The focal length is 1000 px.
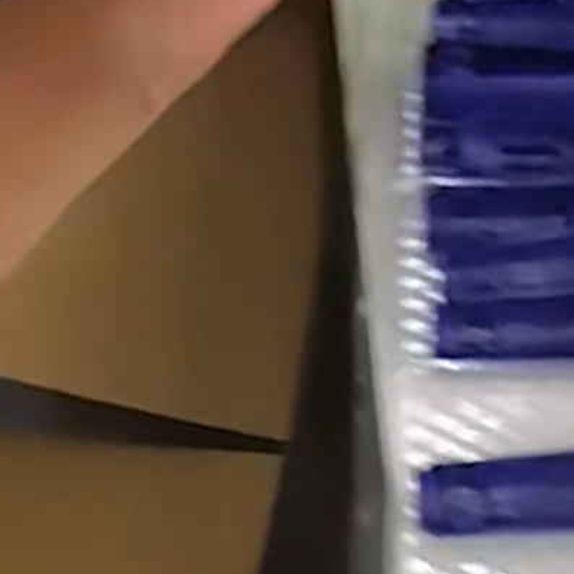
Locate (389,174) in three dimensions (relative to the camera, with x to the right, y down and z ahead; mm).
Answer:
(51, -55, 495)

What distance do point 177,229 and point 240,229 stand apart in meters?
0.053

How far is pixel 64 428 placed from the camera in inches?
21.85

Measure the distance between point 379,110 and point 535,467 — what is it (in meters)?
0.212

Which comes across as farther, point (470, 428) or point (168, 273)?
point (168, 273)

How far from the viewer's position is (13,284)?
85.9cm

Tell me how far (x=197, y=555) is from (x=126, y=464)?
0.061 m

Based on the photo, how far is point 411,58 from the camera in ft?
1.764

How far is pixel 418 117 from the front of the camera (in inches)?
20.04

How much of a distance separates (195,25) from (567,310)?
0.223 metres

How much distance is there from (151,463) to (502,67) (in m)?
0.273

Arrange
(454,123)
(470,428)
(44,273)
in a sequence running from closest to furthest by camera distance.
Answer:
(470,428)
(454,123)
(44,273)

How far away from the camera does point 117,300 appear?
868mm

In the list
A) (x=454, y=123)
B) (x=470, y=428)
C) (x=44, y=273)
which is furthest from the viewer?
(x=44, y=273)

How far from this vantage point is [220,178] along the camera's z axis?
32.54 inches

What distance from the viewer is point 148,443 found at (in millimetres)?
558

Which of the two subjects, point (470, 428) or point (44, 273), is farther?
point (44, 273)

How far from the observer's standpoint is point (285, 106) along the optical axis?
0.790m

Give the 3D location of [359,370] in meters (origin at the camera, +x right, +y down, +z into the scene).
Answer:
(0.031, 0.035, 0.417)

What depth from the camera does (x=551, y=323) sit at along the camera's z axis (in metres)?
0.439

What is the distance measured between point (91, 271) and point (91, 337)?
0.061 meters

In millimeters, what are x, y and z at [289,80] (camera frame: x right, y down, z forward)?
(3, -155, 773)
